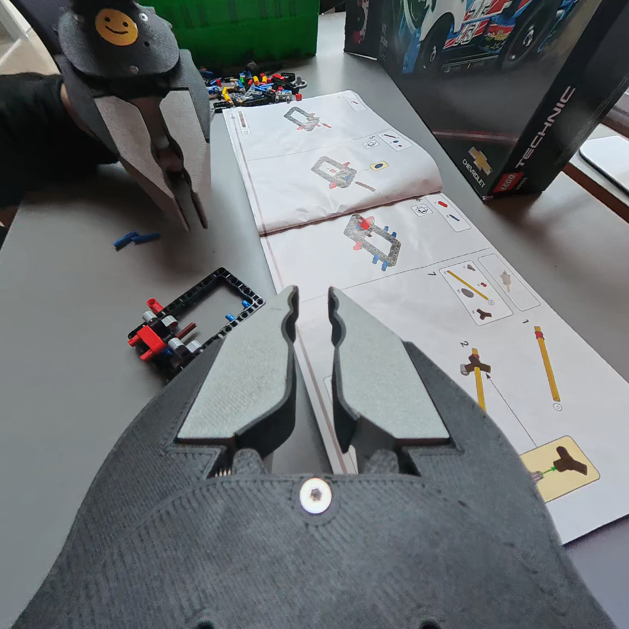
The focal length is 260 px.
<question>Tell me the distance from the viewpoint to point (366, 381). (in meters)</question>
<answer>The depth is 0.079 meters.</answer>
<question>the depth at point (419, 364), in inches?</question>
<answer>Approximately 3.4 inches.</answer>
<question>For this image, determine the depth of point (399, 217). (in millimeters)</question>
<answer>About 254 millimeters from the camera.</answer>
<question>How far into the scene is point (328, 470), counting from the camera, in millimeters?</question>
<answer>Roughly 155 millimeters from the viewpoint.</answer>
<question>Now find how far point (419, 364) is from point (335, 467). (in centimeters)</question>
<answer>Around 10.0 centimeters.</answer>
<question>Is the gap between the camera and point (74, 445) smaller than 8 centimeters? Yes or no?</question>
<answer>no</answer>
